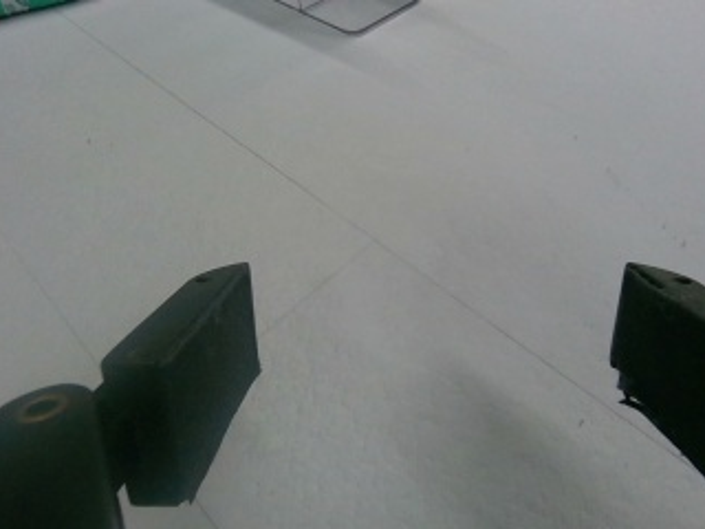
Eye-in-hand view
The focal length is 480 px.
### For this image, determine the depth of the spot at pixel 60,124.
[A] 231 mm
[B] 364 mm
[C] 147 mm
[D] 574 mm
A

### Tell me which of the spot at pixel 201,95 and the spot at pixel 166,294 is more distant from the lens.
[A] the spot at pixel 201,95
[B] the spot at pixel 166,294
A

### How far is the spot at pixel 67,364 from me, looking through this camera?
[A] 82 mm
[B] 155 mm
B

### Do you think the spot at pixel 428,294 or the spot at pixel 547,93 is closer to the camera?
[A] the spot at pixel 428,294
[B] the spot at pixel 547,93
A

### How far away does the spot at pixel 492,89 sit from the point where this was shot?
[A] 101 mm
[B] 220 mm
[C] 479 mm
B

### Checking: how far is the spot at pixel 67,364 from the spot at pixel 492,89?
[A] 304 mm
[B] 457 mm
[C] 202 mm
C

